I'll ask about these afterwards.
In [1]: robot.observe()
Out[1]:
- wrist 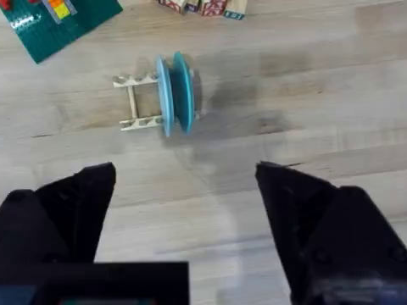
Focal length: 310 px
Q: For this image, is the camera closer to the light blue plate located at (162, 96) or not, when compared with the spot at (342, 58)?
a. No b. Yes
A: b
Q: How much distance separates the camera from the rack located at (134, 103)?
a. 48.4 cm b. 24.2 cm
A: a
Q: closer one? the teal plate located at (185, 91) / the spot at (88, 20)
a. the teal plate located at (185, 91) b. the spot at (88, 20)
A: a
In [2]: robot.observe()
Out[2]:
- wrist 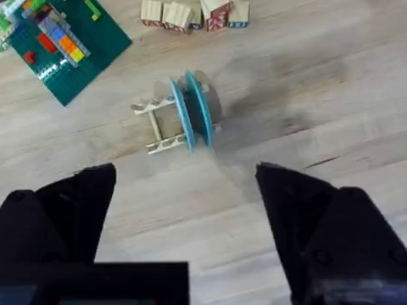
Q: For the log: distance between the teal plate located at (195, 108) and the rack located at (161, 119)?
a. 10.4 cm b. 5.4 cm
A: a
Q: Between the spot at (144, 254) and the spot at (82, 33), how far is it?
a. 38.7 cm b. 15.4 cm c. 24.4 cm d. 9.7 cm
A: a
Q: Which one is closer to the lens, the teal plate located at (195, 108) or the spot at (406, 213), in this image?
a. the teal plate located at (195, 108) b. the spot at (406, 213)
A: a
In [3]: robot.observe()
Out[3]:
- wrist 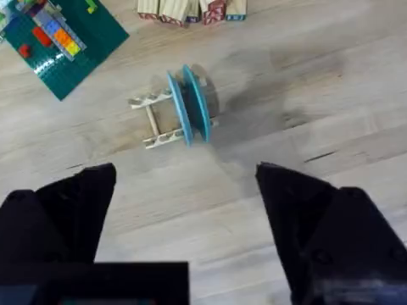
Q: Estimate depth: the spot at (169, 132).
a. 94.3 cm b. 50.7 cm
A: b
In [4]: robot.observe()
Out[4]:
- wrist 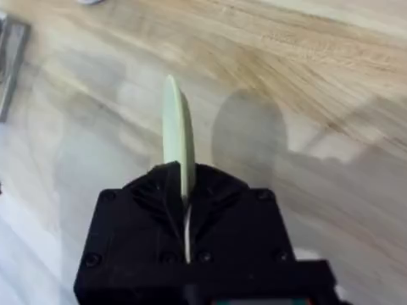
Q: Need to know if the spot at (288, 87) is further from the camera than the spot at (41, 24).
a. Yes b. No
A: b
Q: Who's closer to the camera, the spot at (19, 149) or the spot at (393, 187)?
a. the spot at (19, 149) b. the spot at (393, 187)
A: b
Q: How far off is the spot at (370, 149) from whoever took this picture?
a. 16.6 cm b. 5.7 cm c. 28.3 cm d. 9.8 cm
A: c
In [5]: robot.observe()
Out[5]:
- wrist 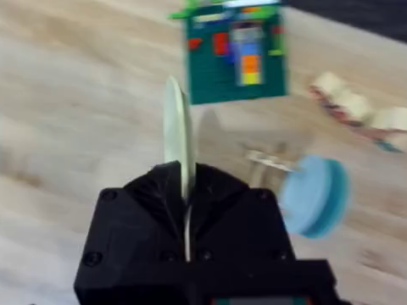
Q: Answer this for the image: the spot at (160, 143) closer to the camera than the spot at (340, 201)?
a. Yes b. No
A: b
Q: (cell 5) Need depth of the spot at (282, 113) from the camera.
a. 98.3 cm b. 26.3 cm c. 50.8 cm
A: c
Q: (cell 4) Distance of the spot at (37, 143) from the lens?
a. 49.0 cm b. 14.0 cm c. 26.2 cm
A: a
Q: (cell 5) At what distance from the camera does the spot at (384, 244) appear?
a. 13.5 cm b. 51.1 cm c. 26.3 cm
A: b
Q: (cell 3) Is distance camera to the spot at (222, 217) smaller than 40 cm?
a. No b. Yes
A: a
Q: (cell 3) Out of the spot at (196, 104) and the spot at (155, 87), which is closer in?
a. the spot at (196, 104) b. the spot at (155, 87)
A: a
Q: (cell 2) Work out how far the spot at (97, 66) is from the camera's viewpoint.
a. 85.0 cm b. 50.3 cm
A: b
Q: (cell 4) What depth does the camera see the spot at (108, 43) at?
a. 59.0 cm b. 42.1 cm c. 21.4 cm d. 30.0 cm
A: b
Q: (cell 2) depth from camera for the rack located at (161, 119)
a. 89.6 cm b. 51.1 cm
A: b
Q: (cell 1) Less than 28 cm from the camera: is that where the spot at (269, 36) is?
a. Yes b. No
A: b
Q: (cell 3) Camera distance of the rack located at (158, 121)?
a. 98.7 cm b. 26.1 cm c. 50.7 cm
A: c
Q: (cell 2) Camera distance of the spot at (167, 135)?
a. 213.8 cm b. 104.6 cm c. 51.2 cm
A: c
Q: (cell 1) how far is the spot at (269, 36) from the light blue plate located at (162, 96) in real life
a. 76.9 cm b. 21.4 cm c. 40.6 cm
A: b
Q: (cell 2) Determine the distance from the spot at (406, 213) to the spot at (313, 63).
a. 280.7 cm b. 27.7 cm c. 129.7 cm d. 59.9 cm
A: b
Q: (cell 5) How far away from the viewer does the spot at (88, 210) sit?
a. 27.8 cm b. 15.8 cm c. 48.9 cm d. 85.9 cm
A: c
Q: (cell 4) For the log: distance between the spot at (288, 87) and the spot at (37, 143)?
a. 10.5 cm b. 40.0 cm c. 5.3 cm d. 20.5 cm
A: b
